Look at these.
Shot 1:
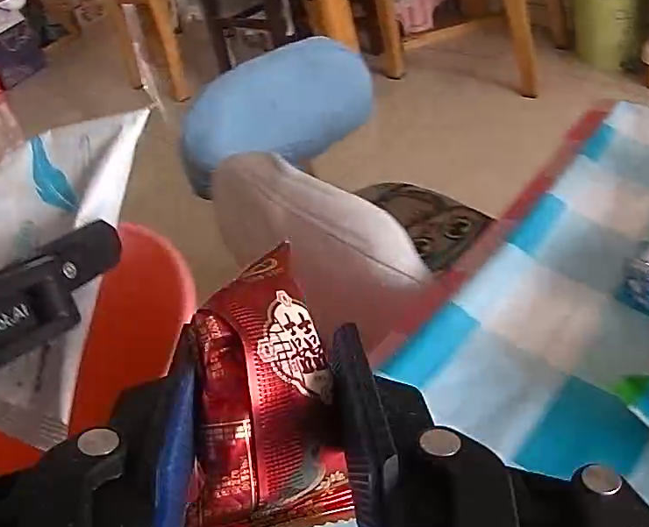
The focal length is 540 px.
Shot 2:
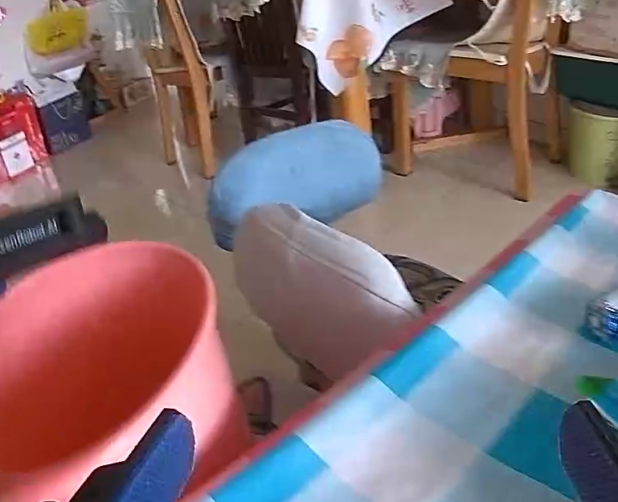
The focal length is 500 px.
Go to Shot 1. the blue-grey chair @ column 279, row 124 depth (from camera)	57 centimetres
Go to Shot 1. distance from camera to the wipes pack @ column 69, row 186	20 centimetres
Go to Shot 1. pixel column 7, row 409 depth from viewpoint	17 centimetres
